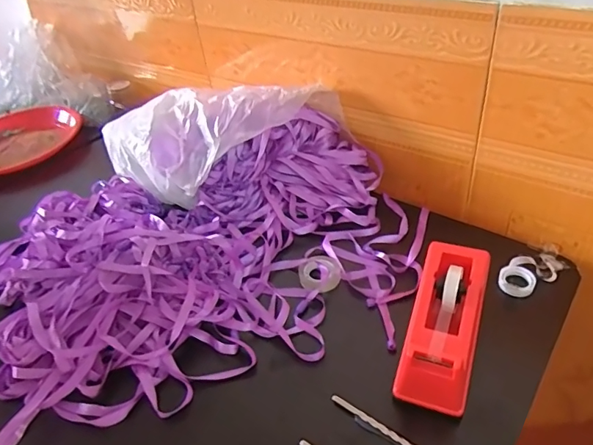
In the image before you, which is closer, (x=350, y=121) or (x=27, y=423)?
(x=27, y=423)

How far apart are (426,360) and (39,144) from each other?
0.912 m

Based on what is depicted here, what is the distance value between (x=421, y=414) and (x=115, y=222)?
41.5cm

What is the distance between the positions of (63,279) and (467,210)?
51.6cm

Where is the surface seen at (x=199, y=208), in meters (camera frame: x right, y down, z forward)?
(-0.134, -0.020, 0.644)

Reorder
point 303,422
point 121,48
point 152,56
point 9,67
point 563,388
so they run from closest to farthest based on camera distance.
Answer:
point 303,422
point 563,388
point 9,67
point 121,48
point 152,56

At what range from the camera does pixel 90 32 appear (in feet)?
3.378

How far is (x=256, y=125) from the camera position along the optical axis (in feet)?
2.044

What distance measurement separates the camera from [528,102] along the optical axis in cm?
49.6

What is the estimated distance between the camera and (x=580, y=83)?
1.487ft

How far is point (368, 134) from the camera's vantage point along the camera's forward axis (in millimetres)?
645

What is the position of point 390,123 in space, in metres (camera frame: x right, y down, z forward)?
(0.127, -0.133, 0.620)

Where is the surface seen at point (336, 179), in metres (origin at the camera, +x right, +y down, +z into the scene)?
(0.056, -0.059, 0.639)

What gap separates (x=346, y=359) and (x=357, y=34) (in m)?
0.386

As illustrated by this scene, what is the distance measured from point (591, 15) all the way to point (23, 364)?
2.061 feet

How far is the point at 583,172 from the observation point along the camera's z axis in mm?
506

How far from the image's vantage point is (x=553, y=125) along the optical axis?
1.620ft

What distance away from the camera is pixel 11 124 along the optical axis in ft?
3.415

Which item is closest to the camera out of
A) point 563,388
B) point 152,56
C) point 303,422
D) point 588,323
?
point 303,422

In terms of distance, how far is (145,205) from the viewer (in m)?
0.652

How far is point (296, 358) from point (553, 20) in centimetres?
41.4

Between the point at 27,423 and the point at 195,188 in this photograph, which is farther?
the point at 195,188
